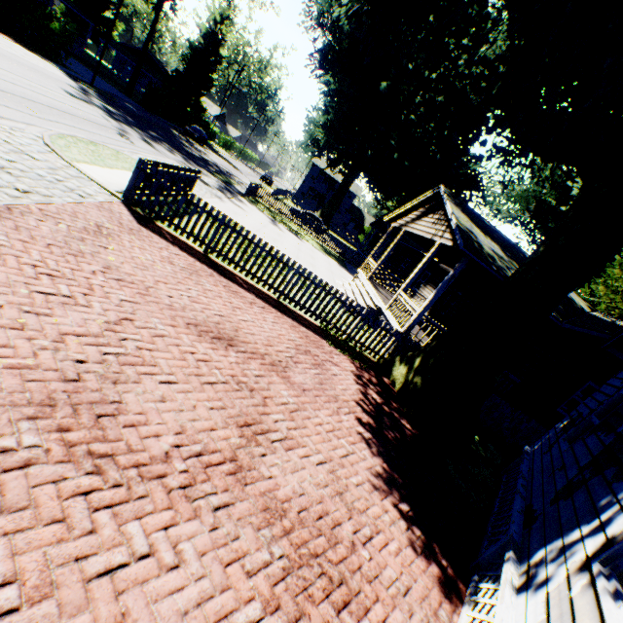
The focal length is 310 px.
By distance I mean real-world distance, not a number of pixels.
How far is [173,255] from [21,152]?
158 inches

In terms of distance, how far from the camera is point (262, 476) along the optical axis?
12.7 ft

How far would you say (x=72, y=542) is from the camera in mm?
2348

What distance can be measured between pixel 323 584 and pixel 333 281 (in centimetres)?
1495

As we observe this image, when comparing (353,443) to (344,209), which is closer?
(353,443)

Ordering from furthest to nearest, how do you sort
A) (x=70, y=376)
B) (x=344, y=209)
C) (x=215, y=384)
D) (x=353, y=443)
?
(x=344, y=209), (x=353, y=443), (x=215, y=384), (x=70, y=376)

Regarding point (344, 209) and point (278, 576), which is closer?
point (278, 576)

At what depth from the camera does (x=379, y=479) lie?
5.21 meters

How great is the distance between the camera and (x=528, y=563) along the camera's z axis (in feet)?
11.5

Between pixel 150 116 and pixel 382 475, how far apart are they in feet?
128

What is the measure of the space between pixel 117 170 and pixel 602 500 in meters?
13.4

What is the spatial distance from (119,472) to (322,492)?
100 inches

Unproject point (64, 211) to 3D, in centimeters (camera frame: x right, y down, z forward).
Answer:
(-495, -200, 625)

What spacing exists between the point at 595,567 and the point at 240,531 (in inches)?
123

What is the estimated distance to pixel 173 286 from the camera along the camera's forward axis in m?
6.40

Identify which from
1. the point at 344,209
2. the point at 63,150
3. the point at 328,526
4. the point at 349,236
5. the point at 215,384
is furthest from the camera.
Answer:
the point at 344,209

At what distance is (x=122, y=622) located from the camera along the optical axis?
2.16 metres

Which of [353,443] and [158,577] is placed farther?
[353,443]

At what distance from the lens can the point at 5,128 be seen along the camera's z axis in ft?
25.5

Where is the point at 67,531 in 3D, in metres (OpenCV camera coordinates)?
(-1.86, 1.68, 2.38)

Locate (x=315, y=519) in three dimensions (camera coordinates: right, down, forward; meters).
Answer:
(0.05, 2.55, 3.82)

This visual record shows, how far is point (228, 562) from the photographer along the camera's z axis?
2.86m

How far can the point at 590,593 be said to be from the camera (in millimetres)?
2395
